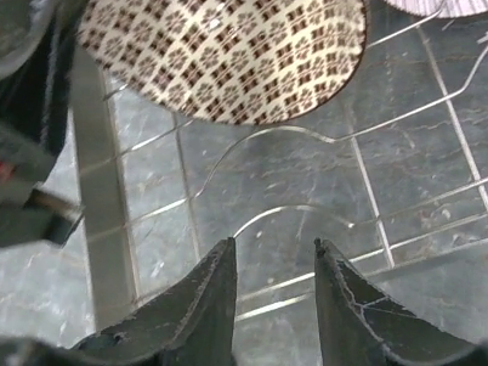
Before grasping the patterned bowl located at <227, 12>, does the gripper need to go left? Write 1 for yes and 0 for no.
1

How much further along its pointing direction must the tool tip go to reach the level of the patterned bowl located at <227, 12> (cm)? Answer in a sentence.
The patterned bowl located at <227, 12> lies ahead of the gripper tips, along the gripper axis, by 12.5 centimetres.

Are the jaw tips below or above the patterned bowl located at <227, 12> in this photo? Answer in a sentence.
In the photo, the jaw tips are below the patterned bowl located at <227, 12>.

